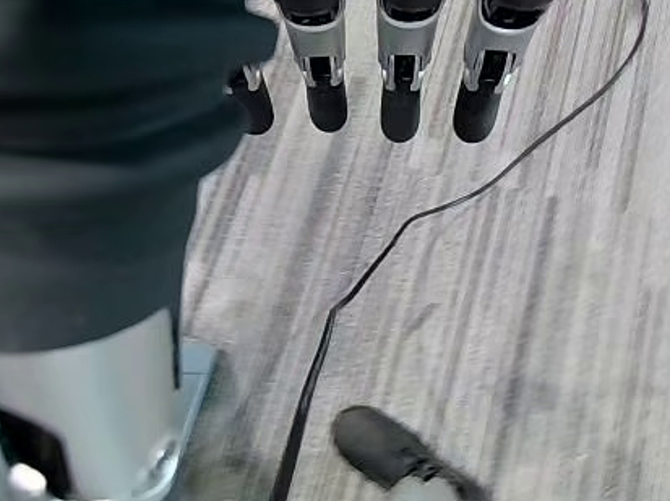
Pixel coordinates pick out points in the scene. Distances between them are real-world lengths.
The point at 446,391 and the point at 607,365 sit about 6.9 inches from each other.
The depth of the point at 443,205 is 24.5 inches.
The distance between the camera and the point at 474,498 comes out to 21.3 inches.
